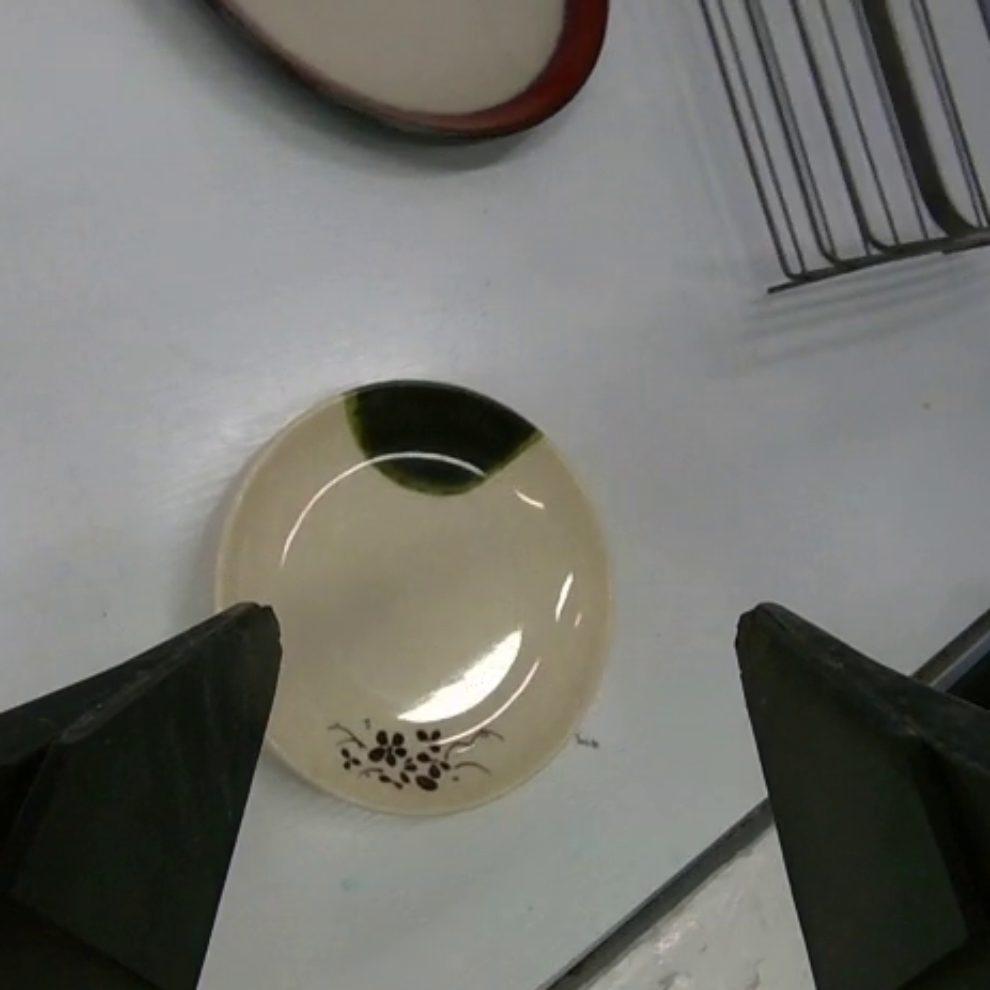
Can you confirm the plate at pixel column 418, row 535 lies to the right of the end effector? Answer yes or no. Answer: No.
The plate at pixel column 418, row 535 — depth? Roughly is fine. Write numbers in words. Answer: Thirty-one centimetres.
